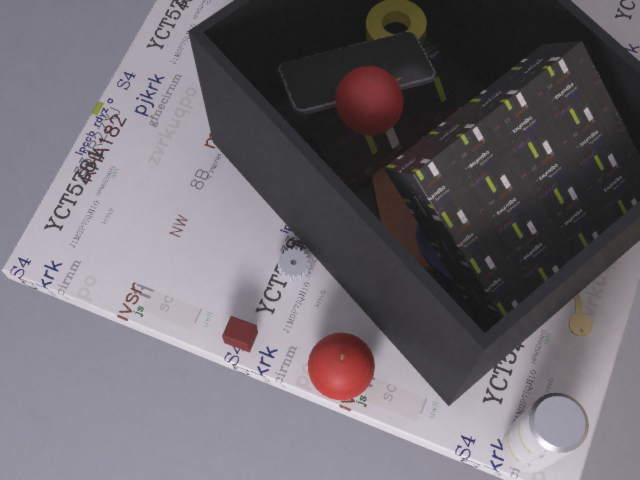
**Question:** between the box located at (521, 177) and the gear located at (293, 264) which is further from camera
**Answer:** The gear.

**Question:** Looking at this photo, would you say the can located at (545, 433) is nearer to the camera than the key located at (580, 320)?
**Answer:** Yep.

**Question:** distance camera point (230, 204)
(in mm)
**Answer:** 1034 mm.

**Question:** What's the camera depth reading for point (586, 101)? (in mm)
**Answer:** 845 mm.

**Question:** Does point (578, 104) appear deeper in the image than point (395, 201)?
**Answer:** Nope.

**Question:** Please tell me the depth of point (541, 383) as seen from the camera. (in mm)
**Answer:** 958 mm.

**Question:** In this image, is point (527, 40) over 1300 mm away from the camera?
**Answer:** Nope.

